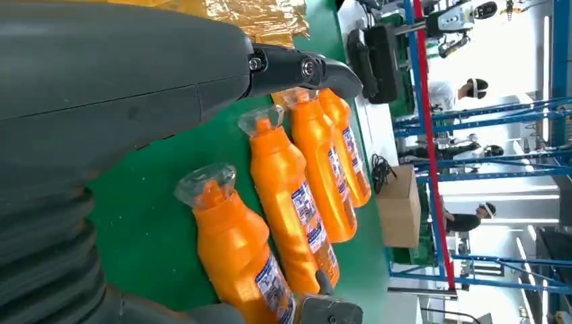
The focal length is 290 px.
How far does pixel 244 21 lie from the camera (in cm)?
37.2

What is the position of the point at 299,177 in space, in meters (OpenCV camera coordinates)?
(0.012, 0.018, 0.382)

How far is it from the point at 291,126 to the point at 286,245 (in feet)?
0.62

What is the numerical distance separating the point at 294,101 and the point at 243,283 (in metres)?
0.27

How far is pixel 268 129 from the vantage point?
357 millimetres

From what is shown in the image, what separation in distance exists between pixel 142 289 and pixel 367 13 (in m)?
0.87

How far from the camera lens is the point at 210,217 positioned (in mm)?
273

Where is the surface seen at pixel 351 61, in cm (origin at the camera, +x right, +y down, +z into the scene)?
(15.1, -25.4, 71.6)

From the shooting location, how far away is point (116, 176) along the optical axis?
9.18 inches

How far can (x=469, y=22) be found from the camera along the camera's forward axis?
1791mm

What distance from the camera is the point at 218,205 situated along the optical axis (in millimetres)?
273

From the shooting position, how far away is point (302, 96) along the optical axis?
17.20 inches

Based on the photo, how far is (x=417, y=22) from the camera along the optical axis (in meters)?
1.41

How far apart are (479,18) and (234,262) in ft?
7.18

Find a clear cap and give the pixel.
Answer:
[205,182]
